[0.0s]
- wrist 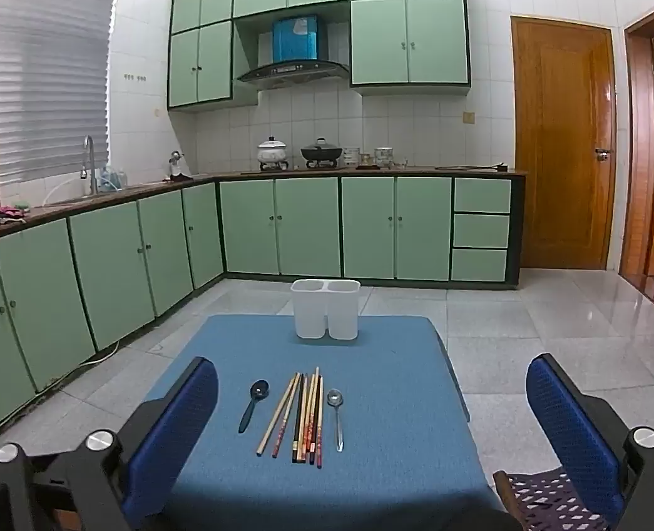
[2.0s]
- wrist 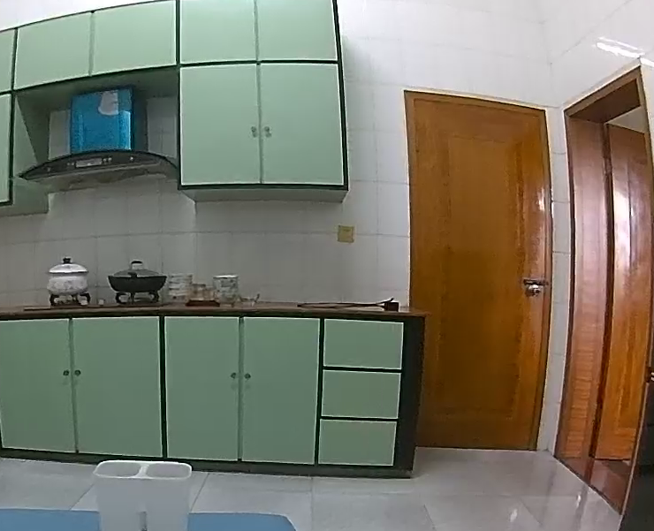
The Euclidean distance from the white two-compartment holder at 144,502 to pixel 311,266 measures 2.29 m.
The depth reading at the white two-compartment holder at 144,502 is 0.74 m.
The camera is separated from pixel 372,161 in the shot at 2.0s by 3.04 m.
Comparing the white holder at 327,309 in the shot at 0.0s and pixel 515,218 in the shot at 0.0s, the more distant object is pixel 515,218 in the shot at 0.0s.
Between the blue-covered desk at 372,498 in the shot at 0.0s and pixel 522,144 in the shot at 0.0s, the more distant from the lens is pixel 522,144 in the shot at 0.0s.
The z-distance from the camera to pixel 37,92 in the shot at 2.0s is 2.57 m.
